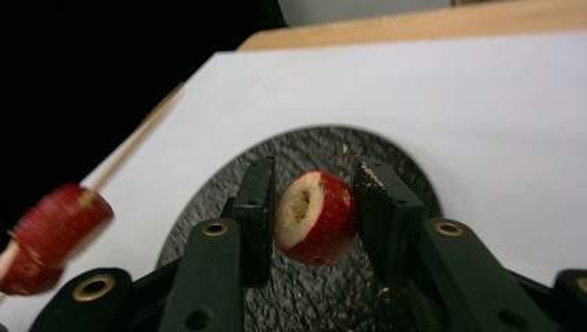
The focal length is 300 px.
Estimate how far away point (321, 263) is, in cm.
9.3
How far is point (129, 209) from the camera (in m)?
0.357
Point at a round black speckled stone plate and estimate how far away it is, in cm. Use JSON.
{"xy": [331, 298], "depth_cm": 16.8}
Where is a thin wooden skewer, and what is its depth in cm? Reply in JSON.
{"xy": [108, 173], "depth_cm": 45.6}
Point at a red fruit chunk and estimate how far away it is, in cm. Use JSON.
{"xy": [316, 216], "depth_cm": 9.0}
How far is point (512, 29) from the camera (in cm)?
27.8
